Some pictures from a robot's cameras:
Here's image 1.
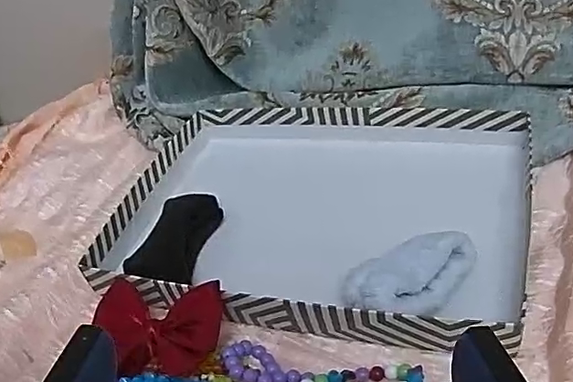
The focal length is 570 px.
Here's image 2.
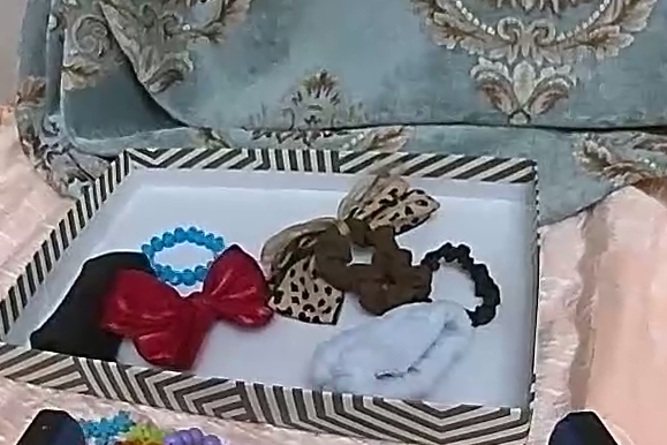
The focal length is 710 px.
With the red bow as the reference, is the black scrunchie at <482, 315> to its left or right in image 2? right
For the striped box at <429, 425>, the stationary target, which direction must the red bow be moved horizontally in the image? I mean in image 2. right
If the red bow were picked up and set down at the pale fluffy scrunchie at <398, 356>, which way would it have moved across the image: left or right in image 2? right
